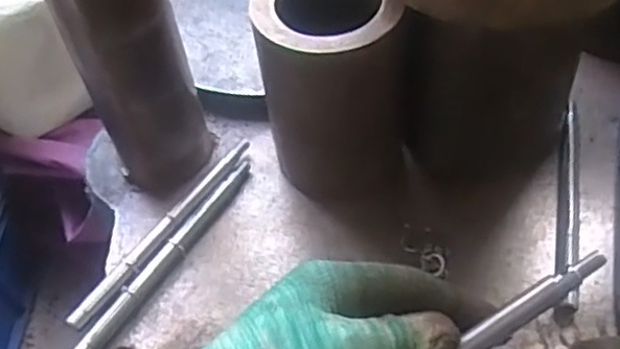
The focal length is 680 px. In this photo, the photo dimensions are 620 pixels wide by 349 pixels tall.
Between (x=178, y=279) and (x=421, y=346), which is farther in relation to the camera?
(x=178, y=279)

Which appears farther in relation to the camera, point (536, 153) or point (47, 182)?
point (47, 182)

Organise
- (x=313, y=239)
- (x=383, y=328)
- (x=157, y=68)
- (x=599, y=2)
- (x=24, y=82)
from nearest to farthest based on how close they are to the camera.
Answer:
(x=383, y=328) < (x=599, y=2) < (x=157, y=68) < (x=313, y=239) < (x=24, y=82)

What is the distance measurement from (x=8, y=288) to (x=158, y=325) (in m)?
0.54

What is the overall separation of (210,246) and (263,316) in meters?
0.17

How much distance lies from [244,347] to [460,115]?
0.729ft

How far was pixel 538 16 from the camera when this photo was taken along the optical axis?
12.62 inches

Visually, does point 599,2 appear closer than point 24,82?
Yes

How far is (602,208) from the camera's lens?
1.432 ft

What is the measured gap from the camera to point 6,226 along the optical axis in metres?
0.85

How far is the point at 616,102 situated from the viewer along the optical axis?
0.49 m

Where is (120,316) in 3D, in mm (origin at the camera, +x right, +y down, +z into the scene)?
(-112, 84, 412)

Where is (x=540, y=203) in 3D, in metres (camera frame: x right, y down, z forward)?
(0.151, 0.019, 0.443)

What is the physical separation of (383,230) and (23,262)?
0.60 meters

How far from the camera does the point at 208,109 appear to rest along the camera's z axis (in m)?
0.51

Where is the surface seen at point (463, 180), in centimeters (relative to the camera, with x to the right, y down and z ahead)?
(10.6, 0.4, 46.7)

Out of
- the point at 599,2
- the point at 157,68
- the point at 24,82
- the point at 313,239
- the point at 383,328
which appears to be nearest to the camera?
the point at 383,328

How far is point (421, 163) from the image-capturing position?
0.47 metres

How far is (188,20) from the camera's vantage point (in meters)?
0.55

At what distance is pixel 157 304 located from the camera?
424 mm

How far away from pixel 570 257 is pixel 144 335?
10.21 inches

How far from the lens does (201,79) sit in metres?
0.51

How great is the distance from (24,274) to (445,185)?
0.63 m
